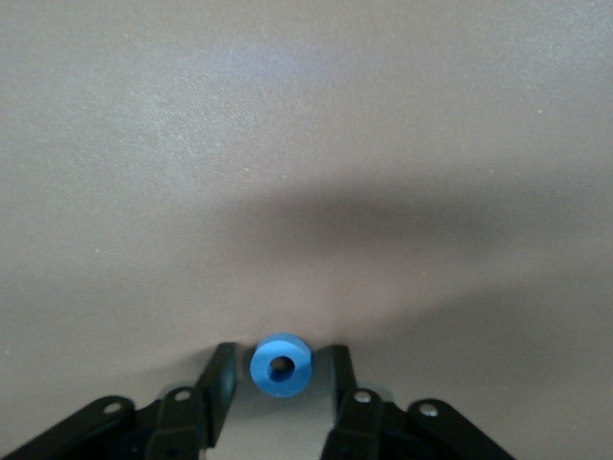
Q1. does the point at [37, 34] sit closer to the lens than the point at [54, 388] does
True or false?
A1. true

Q2. What's the length of the vector from the point at [411, 358] to the point at [37, 34]? Use a full sentence.
A2. Measured in 3D, the distance from the point at [411, 358] to the point at [37, 34] is 7.6 inches.

Q3. What's the depth of the point at [247, 90] in this frame? Use a full sentence.
A3. In this image, the depth of the point at [247, 90] is roughly 5.4 inches.

Q4. distance camera the point at [578, 57]
Use a full sentence.
A4. Judging by eye, the point at [578, 57] is 5.3 inches from the camera.

Q5. Looking at this photo, what's the depth of the point at [149, 90]? Use a full sentence.
A5. The point at [149, 90] appears at a camera distance of 5.5 inches.

Q6. camera to the point at [534, 29] distance pls
Use a full sentence.
A6. The camera depth at the point at [534, 29] is 5.3 inches.

Q7. What's the depth to the point at [411, 358]? Use a full sentence.
A7. The point at [411, 358] has a depth from the camera of 6.1 inches.

